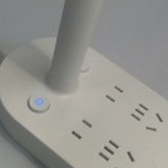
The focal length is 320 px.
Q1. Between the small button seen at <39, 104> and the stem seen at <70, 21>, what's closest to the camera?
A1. the stem

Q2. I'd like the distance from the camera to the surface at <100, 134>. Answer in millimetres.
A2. 232 mm

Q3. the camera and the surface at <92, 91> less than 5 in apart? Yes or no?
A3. no

